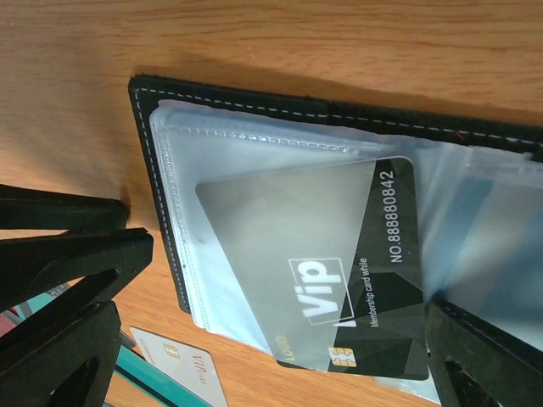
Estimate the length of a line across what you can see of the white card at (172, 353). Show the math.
Real size ≈ 6.0 cm
Edge pixels: (134, 327), (221, 386)
Size in pixels = √((221 − 134)² + (386 − 327)²) = 105 px
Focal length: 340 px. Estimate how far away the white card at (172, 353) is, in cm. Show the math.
Distance from the camera = focal length × real size ÷ size in pixels = 340 × 6.0 ÷ 105 = 19.4 cm
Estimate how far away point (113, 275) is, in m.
0.113
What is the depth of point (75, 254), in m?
0.092
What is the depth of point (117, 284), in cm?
11.5
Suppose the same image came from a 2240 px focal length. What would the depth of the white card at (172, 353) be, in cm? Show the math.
Distance from the camera = focal length × real size ÷ size in pixels = 2240 × 6.0 ÷ 105 = 128.0 cm
